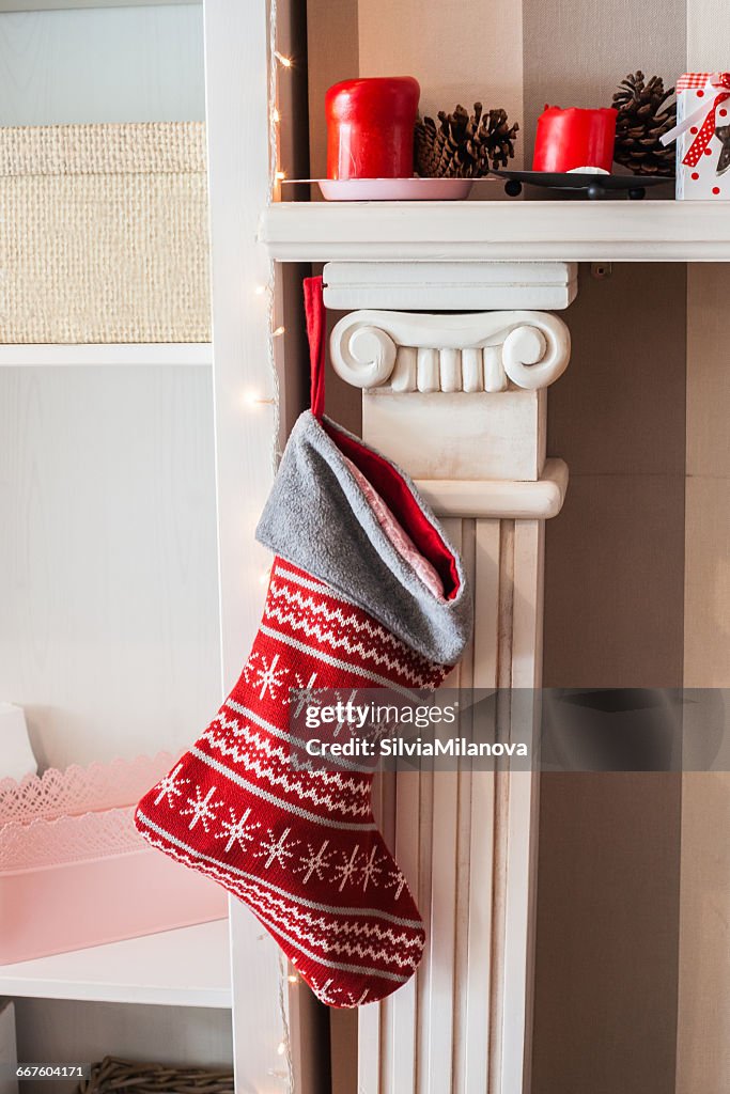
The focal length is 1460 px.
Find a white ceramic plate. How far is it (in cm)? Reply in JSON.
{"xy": [395, 189], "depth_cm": 105.9}
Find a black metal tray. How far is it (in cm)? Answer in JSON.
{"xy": [584, 183], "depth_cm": 105.6}
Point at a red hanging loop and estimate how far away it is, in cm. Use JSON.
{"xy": [315, 340], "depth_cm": 109.6}
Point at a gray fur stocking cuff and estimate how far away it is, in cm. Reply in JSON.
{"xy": [359, 540], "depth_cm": 107.9}
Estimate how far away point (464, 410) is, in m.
1.092
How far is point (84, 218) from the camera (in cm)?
117.6
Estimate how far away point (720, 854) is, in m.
1.315
